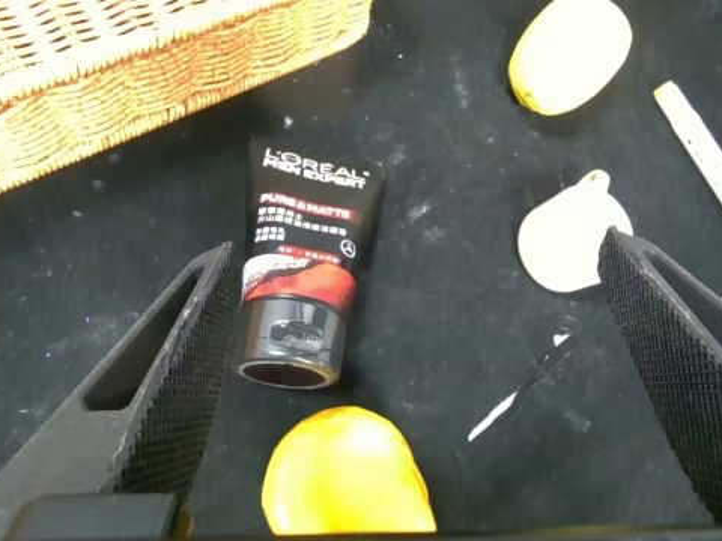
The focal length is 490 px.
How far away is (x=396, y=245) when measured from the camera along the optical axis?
274 mm

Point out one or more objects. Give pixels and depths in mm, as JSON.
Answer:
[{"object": "bumpy yellow fruit", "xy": [343, 478], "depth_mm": 182}]

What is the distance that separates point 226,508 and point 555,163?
0.28 m

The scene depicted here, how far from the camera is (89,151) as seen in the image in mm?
240

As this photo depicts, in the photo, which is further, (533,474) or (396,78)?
(396,78)

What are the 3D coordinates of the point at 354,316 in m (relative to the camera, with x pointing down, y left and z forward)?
(0.024, 0.003, 0.259)

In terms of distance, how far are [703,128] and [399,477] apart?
0.34 meters

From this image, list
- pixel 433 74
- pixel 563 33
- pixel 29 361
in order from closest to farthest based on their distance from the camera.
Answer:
pixel 29 361
pixel 563 33
pixel 433 74

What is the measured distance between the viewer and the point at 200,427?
0.10 metres

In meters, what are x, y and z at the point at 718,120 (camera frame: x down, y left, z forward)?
(-0.116, -0.278, 0.362)

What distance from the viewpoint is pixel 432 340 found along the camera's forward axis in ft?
0.87

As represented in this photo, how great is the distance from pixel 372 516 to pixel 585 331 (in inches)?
7.42

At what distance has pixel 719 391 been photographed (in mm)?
77

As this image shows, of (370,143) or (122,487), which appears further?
(370,143)

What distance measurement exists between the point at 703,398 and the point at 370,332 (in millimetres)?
186

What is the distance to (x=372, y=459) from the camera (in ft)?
0.62

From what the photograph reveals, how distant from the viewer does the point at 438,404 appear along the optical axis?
0.26 m

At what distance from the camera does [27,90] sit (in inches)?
7.17
